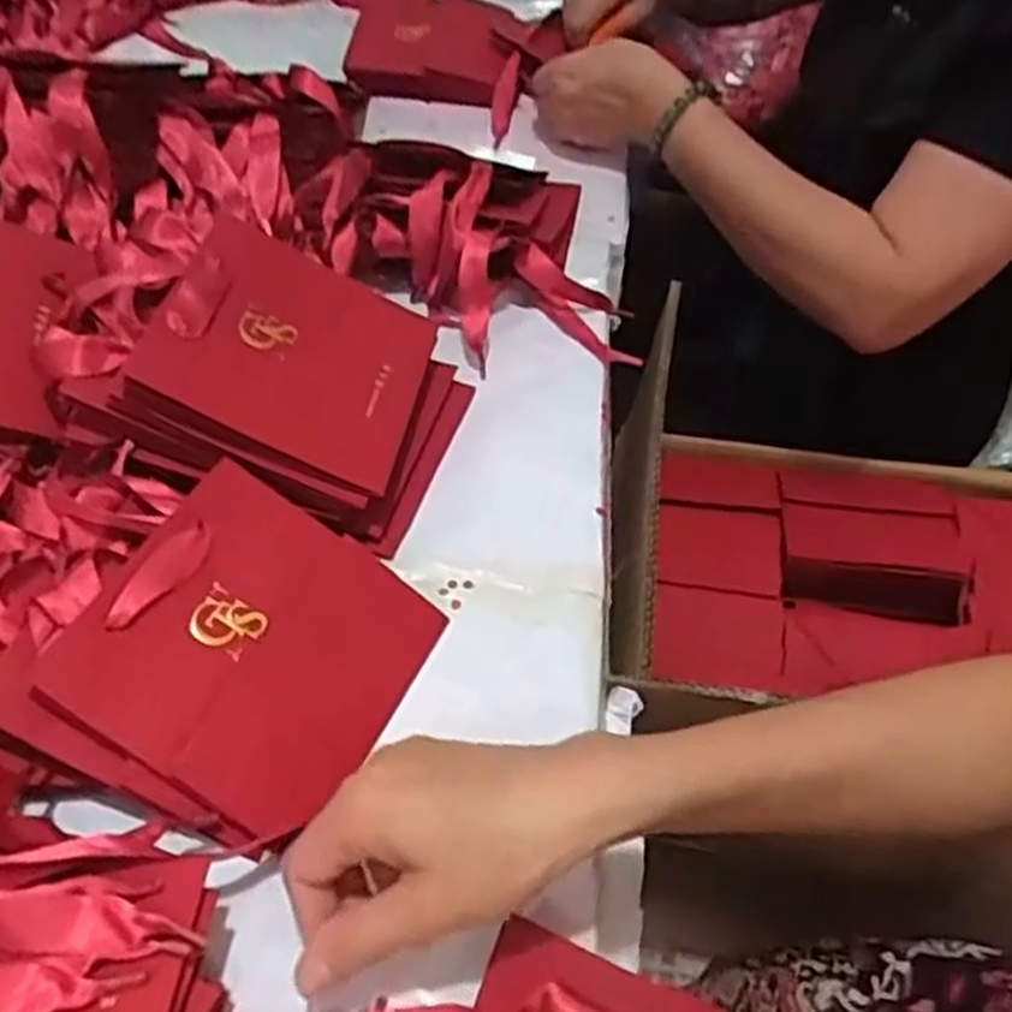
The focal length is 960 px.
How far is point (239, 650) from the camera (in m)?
0.447
